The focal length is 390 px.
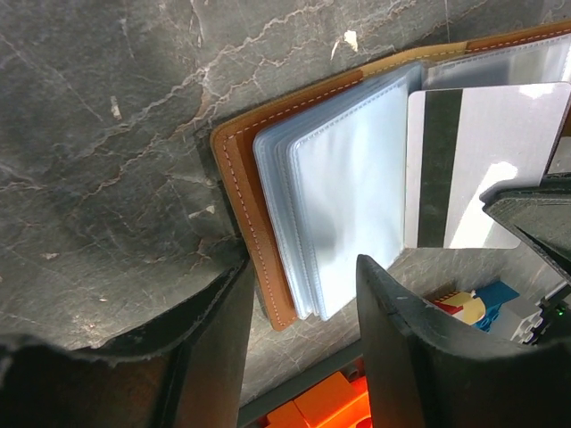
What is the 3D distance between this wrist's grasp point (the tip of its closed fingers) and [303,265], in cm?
0.4

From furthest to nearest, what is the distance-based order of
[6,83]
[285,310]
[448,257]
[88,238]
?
[448,257] > [285,310] > [88,238] > [6,83]

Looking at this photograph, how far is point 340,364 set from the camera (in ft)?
0.732

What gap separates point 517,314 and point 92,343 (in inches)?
11.28

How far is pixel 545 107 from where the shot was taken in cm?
13.2

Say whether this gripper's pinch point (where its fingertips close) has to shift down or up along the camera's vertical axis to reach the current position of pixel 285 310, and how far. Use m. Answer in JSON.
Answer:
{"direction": "down", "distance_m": 0.024}

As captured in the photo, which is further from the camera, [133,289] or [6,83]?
[133,289]

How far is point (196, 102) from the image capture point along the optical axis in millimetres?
109

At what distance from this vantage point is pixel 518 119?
13.6cm

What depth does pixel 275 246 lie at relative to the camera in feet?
0.485

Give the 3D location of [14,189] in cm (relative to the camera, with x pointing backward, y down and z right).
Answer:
(-9.8, -0.6, -6.6)

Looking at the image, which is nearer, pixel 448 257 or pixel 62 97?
pixel 62 97

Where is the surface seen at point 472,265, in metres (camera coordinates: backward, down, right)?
(-0.272, 0.037, 0.136)

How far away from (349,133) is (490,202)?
0.079 meters

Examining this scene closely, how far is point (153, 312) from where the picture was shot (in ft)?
0.461

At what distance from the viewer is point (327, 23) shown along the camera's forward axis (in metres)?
0.117

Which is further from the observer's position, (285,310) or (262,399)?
(262,399)

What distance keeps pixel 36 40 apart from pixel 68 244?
5.4cm

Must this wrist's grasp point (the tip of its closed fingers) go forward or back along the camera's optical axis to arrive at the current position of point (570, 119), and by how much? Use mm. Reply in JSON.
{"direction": "forward", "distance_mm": 23}

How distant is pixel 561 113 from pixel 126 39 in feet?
0.470

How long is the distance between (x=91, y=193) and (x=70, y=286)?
3.2 cm

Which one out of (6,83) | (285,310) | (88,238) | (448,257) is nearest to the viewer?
(6,83)

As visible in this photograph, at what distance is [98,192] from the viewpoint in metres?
0.108

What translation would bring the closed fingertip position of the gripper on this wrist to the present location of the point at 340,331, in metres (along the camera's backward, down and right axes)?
(-0.069, 0.048, 0.025)

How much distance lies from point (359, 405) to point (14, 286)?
6.94 inches

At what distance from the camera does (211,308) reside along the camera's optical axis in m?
0.093

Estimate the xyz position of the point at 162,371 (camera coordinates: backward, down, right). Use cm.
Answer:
(-5.6, 2.3, -1.8)
